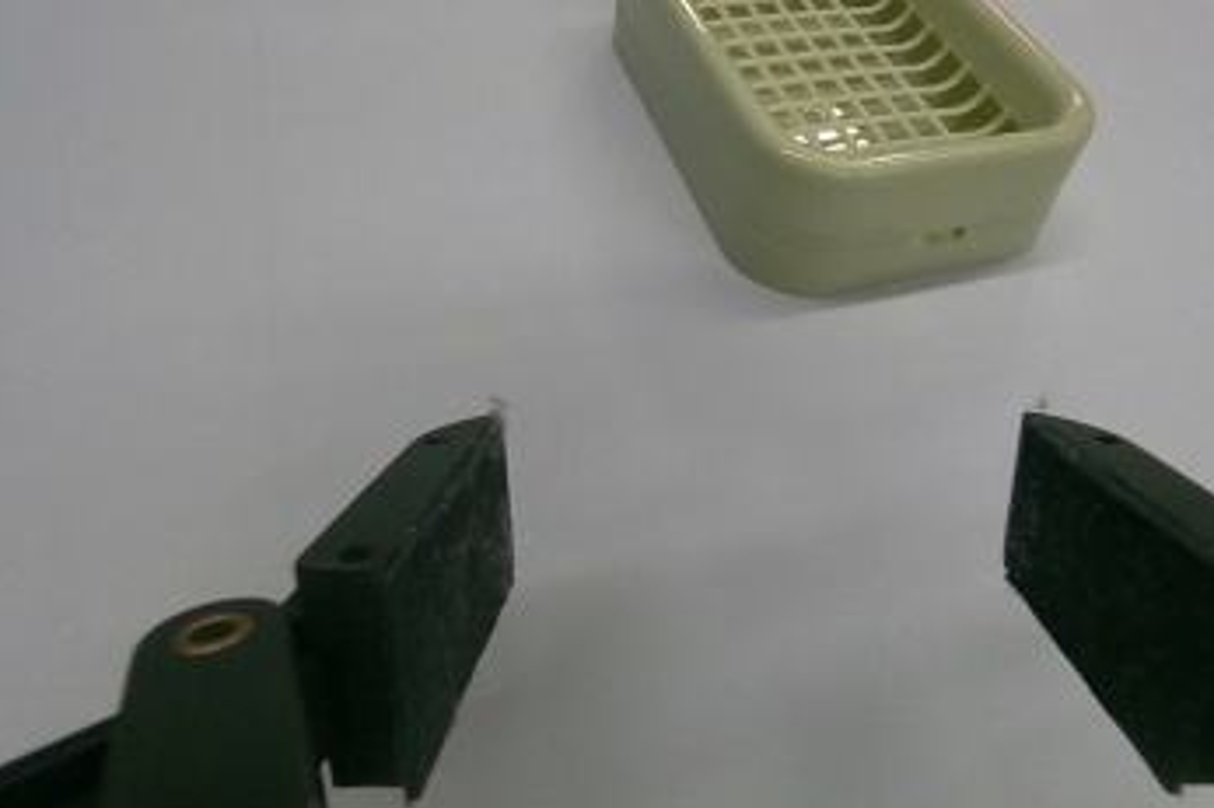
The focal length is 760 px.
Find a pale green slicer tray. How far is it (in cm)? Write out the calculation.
Pixel: (876, 124)
Edges: (669, 146), (1079, 146)
Apparent size = 1079 − 669 = 410 px
Physical size ≈ 9.3 cm
Distance = focal length × physical size ÷ apparent size = 760 × 9.3 ÷ 410 = 17.2 cm
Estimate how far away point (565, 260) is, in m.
0.17
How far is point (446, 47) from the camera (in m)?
0.21
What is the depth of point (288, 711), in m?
0.06
